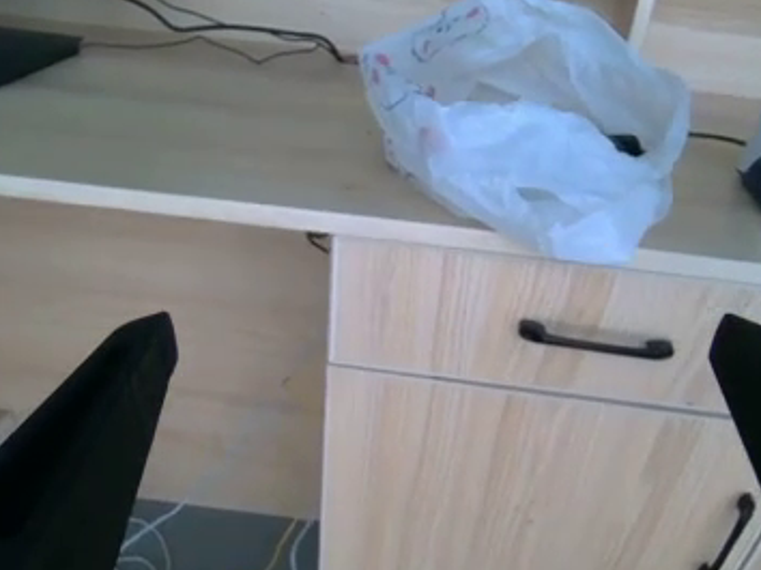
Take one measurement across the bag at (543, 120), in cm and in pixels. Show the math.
Actual span ≈ 25.0 cm
Opposite edges: (376, 41), (670, 181)
Span in the image = √((670 − 376)² + (181 − 41)²) = 326 px
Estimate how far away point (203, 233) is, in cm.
106.3
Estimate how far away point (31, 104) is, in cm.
66.0
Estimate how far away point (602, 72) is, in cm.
64.6
